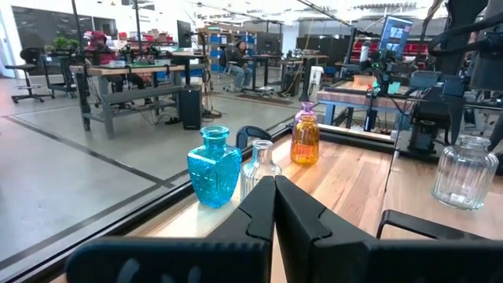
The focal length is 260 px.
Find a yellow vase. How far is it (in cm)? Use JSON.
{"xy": [304, 150], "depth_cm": 59.0}
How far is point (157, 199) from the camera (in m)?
0.413
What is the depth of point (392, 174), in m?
0.545
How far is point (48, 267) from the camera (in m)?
0.284
